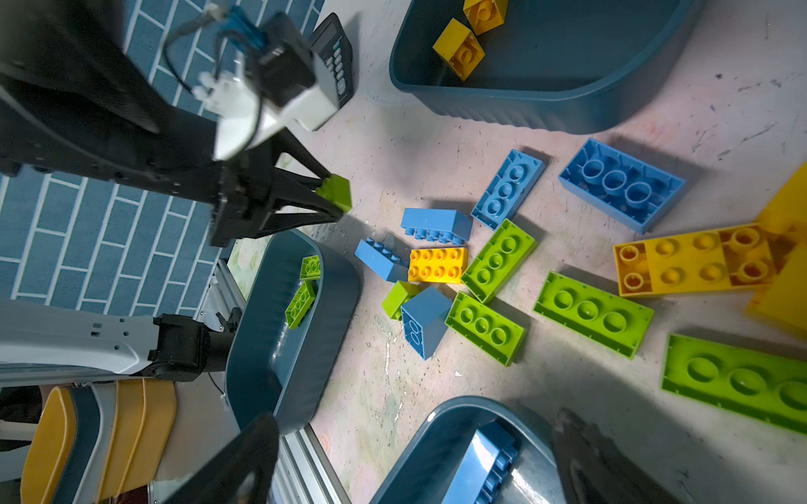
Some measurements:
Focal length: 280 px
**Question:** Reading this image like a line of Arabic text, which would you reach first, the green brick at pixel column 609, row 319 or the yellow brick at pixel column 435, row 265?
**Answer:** the green brick

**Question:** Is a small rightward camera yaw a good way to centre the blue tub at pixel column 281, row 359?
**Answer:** no

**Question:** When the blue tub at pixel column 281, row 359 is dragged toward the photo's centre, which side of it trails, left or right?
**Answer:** left

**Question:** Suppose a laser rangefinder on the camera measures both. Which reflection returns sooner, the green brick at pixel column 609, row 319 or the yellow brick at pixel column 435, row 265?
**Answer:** the green brick

